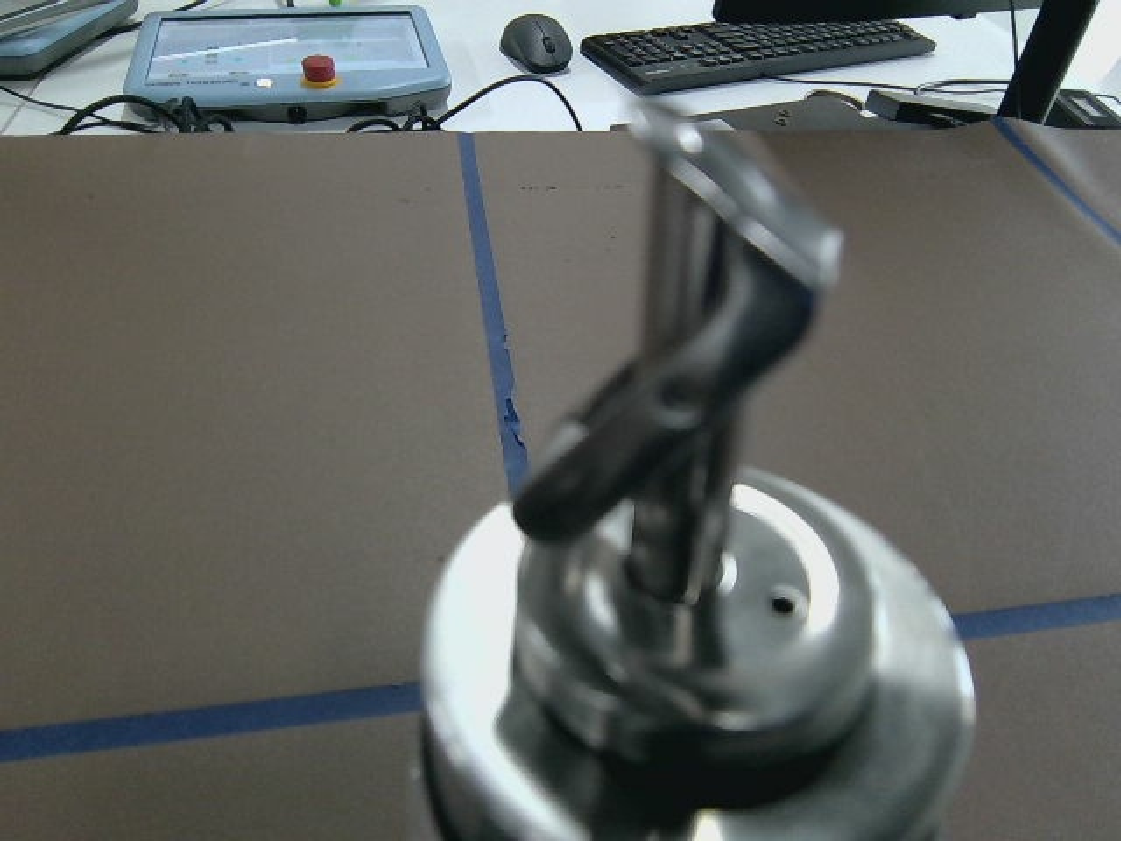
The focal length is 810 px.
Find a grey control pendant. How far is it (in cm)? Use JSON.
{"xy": [279, 51], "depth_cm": 81.3}
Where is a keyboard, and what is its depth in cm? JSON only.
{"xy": [769, 51], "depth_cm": 94.3}
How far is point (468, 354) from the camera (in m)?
0.381
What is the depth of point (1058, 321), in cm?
43.8
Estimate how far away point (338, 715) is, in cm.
25.1
